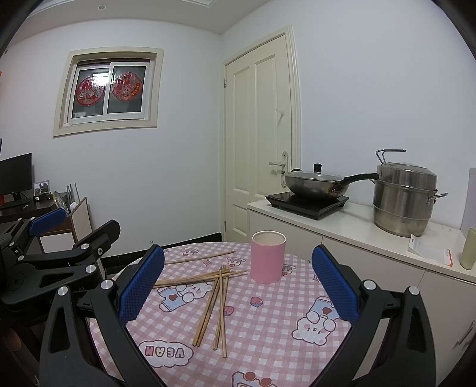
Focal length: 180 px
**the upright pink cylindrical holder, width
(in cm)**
7.9

